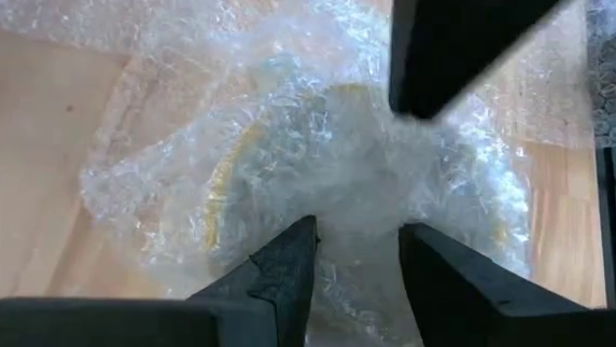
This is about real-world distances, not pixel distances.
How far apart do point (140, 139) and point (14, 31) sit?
10.3 centimetres

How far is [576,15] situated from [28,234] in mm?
376

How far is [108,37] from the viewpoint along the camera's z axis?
213 mm

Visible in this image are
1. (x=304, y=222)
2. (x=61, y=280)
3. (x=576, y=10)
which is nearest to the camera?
(x=304, y=222)

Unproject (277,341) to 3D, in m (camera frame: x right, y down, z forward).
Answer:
(-0.005, 0.029, 0.061)

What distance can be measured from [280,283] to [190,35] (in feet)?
0.66

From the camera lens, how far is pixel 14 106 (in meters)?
0.20

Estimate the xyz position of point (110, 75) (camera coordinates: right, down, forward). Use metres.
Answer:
(-0.117, -0.058, 0.207)

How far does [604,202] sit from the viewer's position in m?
0.21

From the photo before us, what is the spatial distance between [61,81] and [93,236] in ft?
0.31

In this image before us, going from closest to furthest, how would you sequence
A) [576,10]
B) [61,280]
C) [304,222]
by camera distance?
[304,222]
[61,280]
[576,10]

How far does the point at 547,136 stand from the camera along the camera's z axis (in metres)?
0.22

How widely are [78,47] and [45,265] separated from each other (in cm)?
12.6

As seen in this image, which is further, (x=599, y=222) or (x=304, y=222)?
(x=599, y=222)

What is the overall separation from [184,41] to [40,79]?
0.09 metres

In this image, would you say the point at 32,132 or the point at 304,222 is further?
the point at 32,132

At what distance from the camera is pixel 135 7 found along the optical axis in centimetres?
22.0

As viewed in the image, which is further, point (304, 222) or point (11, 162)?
point (11, 162)

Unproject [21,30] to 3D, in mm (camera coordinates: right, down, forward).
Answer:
(-172, -85, 209)

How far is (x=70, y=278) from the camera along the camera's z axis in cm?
18.0

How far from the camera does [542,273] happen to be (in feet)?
0.65

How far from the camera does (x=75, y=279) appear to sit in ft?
0.59

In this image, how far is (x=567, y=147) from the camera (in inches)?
8.66
